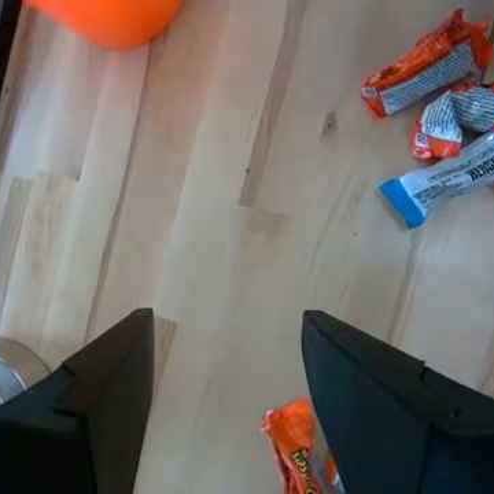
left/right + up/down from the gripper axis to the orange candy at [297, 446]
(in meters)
Right 0.059 m; down 0.159 m.
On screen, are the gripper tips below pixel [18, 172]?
Yes.
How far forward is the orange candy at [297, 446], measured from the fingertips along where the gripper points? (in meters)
0.128 m.
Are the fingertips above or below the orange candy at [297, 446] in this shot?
Above.
